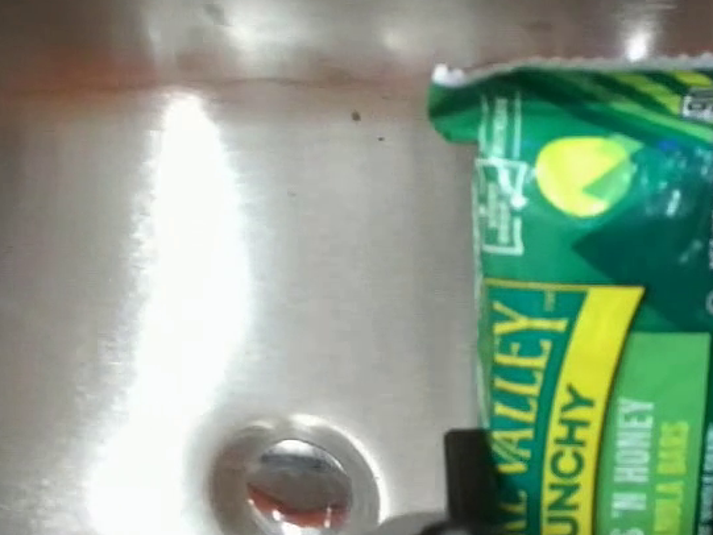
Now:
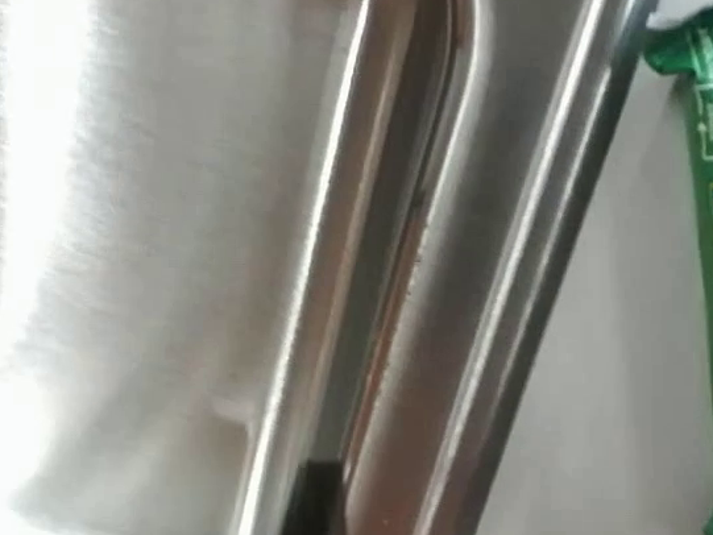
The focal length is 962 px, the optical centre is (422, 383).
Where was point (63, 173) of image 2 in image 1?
hidden
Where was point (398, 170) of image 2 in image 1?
out of view
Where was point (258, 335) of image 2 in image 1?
out of view
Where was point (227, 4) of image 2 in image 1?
hidden
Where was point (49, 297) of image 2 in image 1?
hidden
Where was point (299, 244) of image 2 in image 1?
out of view
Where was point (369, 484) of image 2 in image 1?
out of view
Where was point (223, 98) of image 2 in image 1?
hidden
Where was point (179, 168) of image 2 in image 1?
hidden
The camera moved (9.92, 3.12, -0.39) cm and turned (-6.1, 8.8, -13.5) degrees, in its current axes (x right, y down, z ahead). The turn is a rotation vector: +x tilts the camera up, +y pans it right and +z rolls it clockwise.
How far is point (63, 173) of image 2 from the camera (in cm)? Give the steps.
In image 1: hidden, so can't triangulate
Estimated depth ≈ 33.0 cm
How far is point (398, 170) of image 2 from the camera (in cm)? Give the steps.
In image 1: out of view, so can't triangulate
Estimated depth ≈ 28.7 cm
